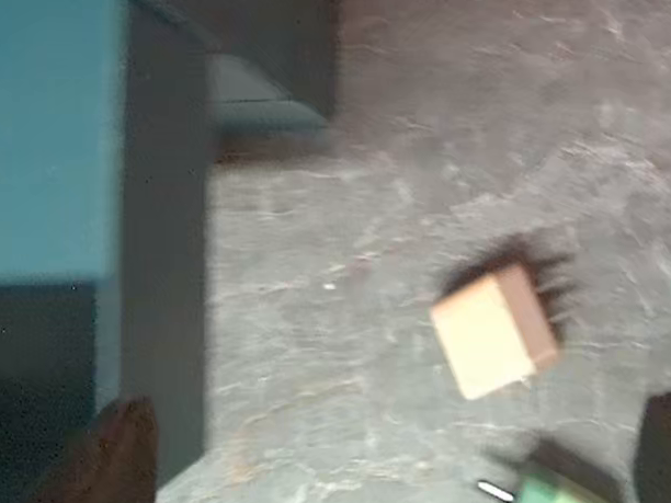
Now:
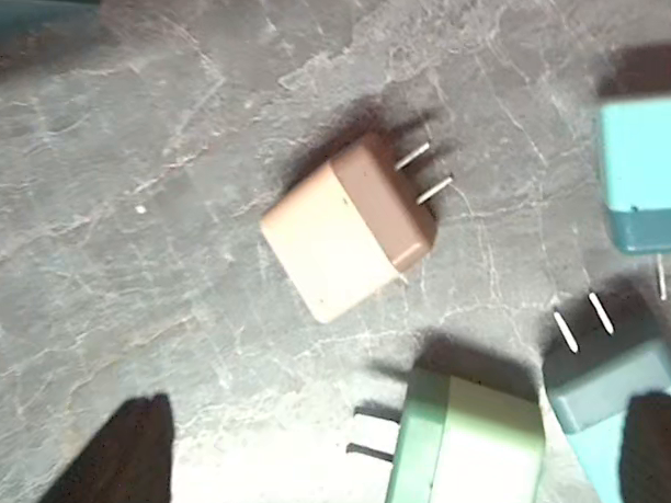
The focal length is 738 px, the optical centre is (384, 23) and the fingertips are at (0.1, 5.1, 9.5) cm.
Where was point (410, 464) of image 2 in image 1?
out of view
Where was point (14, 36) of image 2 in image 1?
[259, 136]
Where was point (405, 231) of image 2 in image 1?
[544, 338]
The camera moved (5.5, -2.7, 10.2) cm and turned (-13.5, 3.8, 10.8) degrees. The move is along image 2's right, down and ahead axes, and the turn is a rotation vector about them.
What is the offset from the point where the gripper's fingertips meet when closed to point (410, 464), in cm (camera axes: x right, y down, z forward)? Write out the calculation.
In image 1: out of view, so can't triangulate
Depth ≈ 23.4 cm
Right of the camera ≈ 0.8 cm
Down from the camera ≈ 13.1 cm
Offset = (right, down, depth) − fingertips = (0.8, 13.1, 23.4) − (0.1, 5.1, 9.5) = (0.7, 8.0, 13.9) cm
Would closing now pinch that exact spot? no
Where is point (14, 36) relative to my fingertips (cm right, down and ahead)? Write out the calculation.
In image 1: (259, 136)
Lens distortion: small
Corrected for the turn = (259, 136) rotated by (13.5, -3.8, -10.8) degrees = (217, -12)
Parallax in x = 217 − 14 = 203 px
Pixels from centre = 217 − 384 = -167 px
Depth = (focal length × move right − pixels from centre × move ahead) / parallax = (738 × 5.5 − (-167) × 10.2) / 203 = (4059 − (-1703.4)) / 203 = 5762.4 / 203 = 28.4 cm
Right of the camera = (x − centre x) × depth / focal length = (14 − 384) × 28.4 / 738 = -14.2 cm
Down from the camera = (y − centre y) × depth / focal length = (36 − 23) × 28.4 / 738 = 0.5 cm
Offset = (right, down, depth) − fingertips = (-14.2, 0.5, 28.4) − (0.1, 5.1, 9.5) = (-14.3, -4.6, 18.9) cm
Would closing now pinch that exact spot? no
